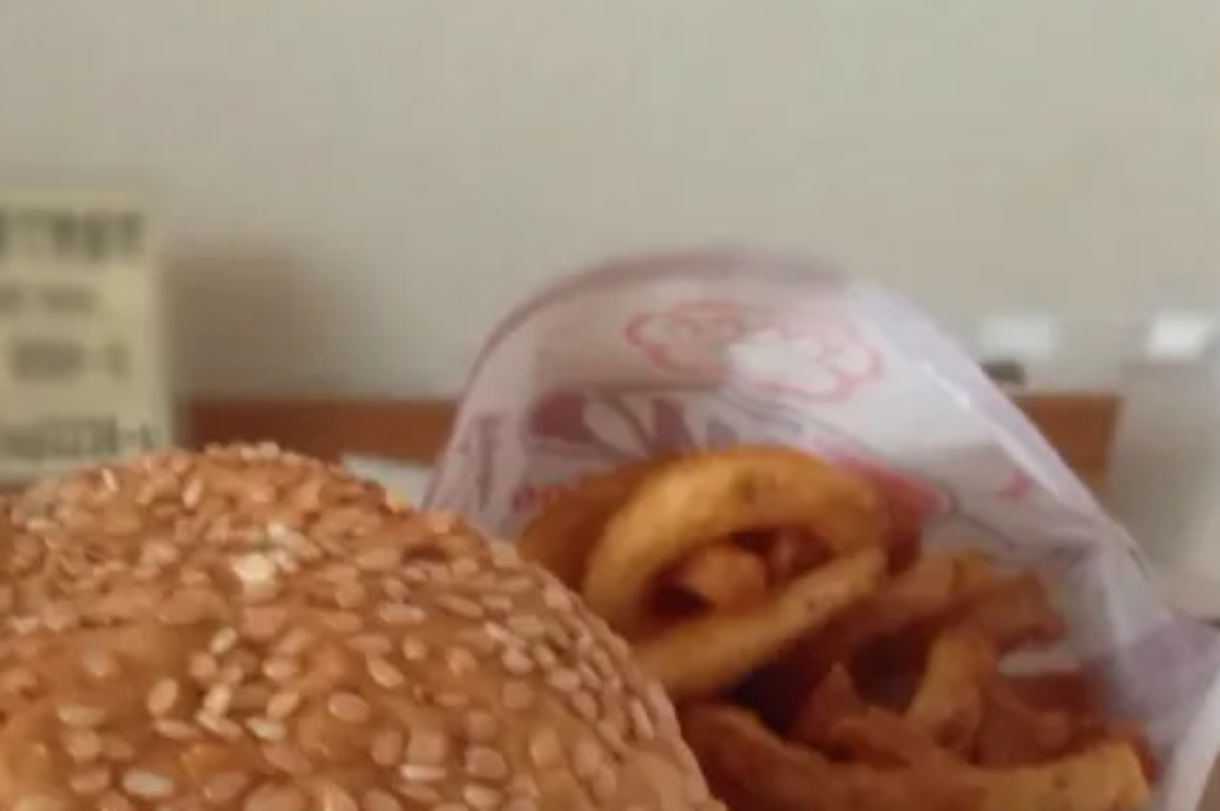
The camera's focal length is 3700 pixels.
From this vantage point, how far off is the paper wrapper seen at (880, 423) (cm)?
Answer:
45.4 centimetres.
